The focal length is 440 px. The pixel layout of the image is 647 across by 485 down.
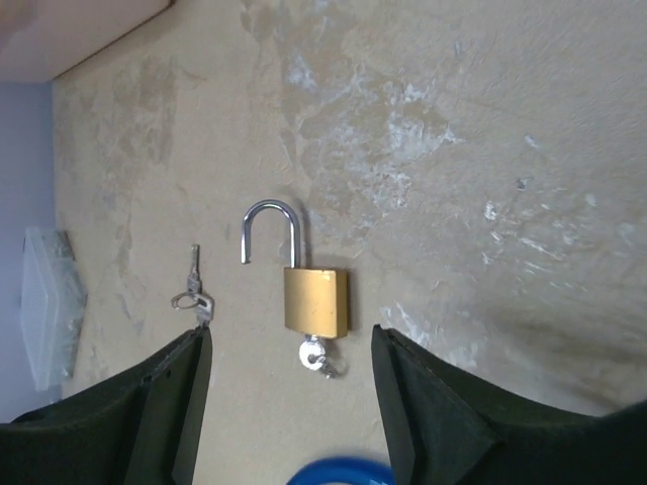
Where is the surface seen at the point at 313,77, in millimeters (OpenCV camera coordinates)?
(-5, -80, 213)

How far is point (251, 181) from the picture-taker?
0.255 meters

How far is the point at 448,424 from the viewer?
0.074 metres

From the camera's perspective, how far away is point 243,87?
25.6 centimetres

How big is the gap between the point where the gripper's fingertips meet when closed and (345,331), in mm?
60

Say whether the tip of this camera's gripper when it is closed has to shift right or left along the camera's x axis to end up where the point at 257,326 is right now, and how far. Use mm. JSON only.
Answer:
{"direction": "left", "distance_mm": 29}

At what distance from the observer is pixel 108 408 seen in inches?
2.70

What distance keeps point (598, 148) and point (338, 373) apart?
143 millimetres

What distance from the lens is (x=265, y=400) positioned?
25.9 cm

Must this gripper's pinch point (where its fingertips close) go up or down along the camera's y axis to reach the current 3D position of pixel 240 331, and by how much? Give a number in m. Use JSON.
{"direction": "down", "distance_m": 0.028}

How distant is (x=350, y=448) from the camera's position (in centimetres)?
21.0

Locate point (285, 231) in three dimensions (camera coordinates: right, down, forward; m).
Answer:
(-0.021, -0.006, 0.237)

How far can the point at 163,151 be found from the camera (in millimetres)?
339

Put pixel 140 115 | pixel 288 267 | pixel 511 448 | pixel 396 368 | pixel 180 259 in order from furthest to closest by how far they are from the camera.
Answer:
pixel 140 115 > pixel 180 259 > pixel 288 267 > pixel 396 368 > pixel 511 448

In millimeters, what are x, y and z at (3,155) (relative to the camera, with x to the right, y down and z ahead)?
(-446, -122, 582)

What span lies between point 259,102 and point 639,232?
18.8 cm

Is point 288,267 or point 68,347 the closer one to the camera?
point 288,267

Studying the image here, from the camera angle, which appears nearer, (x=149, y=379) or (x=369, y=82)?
(x=149, y=379)

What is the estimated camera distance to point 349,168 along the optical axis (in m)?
0.200

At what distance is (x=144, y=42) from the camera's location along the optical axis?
35.2cm

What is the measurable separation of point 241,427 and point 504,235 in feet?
0.701

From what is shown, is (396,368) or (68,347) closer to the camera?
(396,368)

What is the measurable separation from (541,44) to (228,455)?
29.3 cm

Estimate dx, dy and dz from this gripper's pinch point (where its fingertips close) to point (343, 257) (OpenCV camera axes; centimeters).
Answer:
(1.9, -2.1, 5.9)

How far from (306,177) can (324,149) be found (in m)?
0.018

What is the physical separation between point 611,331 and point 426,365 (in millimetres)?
69

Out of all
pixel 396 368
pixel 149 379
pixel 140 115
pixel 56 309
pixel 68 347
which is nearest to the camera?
pixel 149 379
